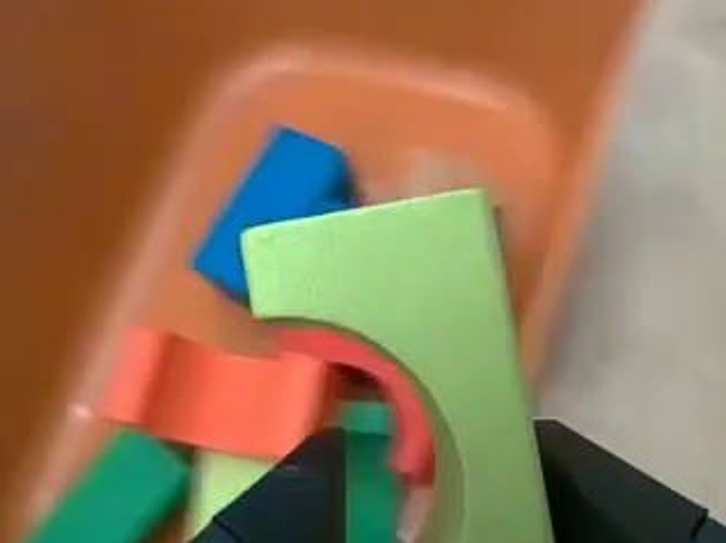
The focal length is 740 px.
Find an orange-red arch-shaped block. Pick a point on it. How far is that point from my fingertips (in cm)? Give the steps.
Where the fingertips would meet: pixel (434, 471), depth ≈ 11.0 cm
Orange-red arch-shaped block: pixel (239, 404), depth ≈ 22.0 cm
Forward = object depth - fingertip depth = 22.0 - 11.0 = 11.0 cm
Right of the fingertips ≈ -4.8 cm
Down from the fingertips ≈ -0.1 cm
Total distance = sqrt(forward^2 + right^2 + down^2) = sqrt(11.0^2 + (-4.8)^2 + (-0.1)^2) = 12.0 cm
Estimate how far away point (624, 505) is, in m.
0.078
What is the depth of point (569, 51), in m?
0.239
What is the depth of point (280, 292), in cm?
9.2
